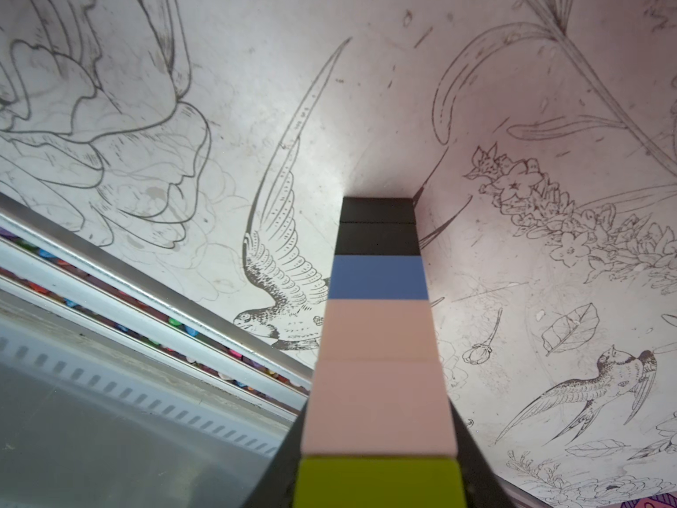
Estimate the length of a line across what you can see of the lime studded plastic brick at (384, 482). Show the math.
True size: about 3.2 cm
Edge pixels: (296, 482), (461, 482)
Apparent size = 461 - 296 = 165 px
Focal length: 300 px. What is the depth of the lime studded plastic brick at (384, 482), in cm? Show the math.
Distance from the camera = focal length * true size / apparent size = 300 * 3.2 / 165 = 5.8 cm
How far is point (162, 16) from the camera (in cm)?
9.8
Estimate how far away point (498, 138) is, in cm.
12.1
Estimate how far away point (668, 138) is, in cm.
12.1
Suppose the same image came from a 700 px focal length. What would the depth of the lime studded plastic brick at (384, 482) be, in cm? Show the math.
Distance from the camera = focal length * true size / apparent size = 700 * 3.2 / 165 = 13.6 cm
